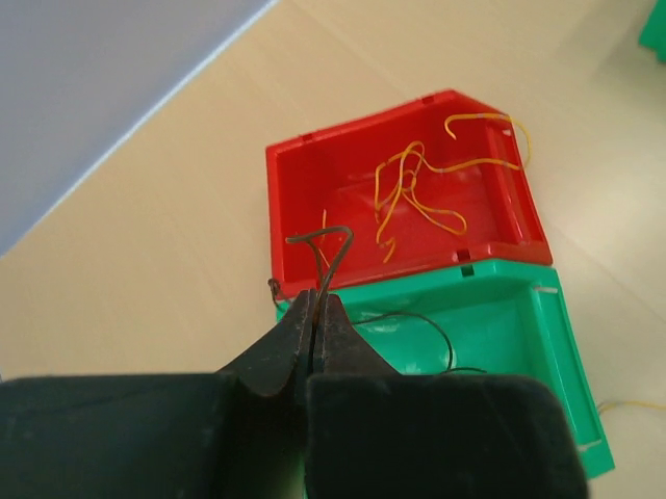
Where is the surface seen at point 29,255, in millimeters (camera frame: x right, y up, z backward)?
(-358, 0, -470)

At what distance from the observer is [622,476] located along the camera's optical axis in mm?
248

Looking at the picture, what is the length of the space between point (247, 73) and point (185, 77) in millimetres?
82

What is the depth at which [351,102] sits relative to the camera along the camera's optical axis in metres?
0.386

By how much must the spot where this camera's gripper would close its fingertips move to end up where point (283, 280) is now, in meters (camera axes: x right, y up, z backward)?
(-0.028, 0.000, -0.117)

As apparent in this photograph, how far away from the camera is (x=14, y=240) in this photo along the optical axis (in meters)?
0.481

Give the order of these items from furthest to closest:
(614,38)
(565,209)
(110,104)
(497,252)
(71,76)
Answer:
(110,104) > (71,76) > (614,38) > (565,209) > (497,252)

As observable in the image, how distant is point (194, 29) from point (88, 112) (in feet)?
0.469

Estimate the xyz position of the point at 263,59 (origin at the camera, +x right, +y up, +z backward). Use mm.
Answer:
(-78, 211, -437)

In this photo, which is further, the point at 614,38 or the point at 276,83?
the point at 276,83

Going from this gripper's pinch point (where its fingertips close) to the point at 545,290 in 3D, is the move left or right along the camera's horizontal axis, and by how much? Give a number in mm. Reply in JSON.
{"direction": "right", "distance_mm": 137}

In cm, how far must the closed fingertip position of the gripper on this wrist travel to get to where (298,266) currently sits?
13.7

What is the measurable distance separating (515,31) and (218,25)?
30.7 centimetres

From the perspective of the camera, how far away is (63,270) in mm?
445

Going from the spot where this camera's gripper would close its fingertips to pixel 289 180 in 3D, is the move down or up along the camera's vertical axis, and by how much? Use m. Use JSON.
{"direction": "up", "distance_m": 0.072}

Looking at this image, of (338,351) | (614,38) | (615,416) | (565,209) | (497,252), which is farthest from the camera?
(614,38)

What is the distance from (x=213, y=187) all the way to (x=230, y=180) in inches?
0.76

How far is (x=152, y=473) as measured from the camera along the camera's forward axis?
29mm

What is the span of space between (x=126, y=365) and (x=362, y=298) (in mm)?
267

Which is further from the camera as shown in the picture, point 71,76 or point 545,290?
point 71,76

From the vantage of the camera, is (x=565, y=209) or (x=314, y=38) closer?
(x=565, y=209)

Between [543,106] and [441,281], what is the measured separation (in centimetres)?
19.5

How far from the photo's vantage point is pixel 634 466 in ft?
0.812

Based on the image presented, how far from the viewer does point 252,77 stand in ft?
1.428

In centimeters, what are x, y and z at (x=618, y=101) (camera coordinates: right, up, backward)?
(21.7, 11.8, -30.9)

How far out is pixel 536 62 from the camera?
0.339 metres

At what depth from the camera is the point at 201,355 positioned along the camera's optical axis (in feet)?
1.188
